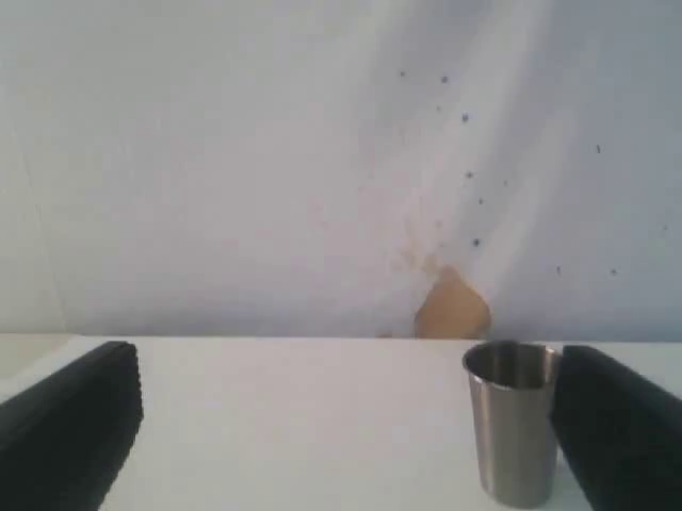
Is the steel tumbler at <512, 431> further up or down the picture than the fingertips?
Down
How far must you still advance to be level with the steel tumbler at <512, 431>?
24.1 cm
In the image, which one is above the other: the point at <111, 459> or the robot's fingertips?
The robot's fingertips
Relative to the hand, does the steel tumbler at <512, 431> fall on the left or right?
Right
